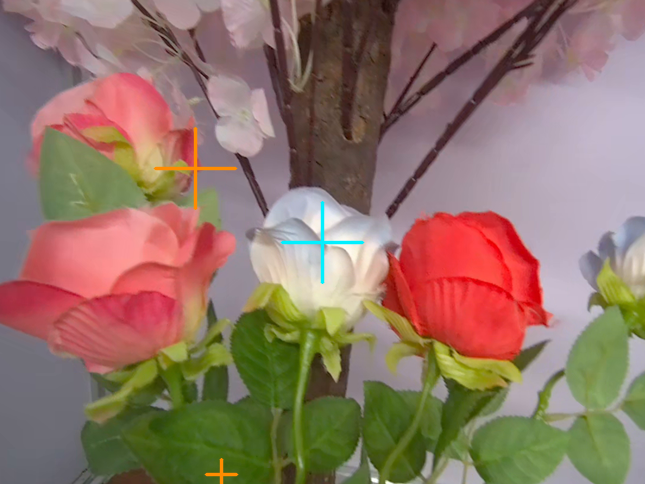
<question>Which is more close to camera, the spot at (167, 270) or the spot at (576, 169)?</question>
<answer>spot at (167, 270)</answer>
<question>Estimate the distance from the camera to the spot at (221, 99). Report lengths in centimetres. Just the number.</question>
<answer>24.3</answer>
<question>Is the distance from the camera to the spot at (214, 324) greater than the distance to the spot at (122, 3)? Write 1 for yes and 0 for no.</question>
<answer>0</answer>
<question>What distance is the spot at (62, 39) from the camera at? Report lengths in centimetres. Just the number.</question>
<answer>27.5</answer>
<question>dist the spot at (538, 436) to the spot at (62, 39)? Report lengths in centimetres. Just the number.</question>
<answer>33.1</answer>
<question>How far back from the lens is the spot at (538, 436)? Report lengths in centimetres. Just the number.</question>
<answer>17.6</answer>
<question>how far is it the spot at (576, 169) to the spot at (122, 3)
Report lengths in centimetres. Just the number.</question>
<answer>42.5</answer>
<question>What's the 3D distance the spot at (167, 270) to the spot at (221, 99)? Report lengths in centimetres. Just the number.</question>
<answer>12.3</answer>
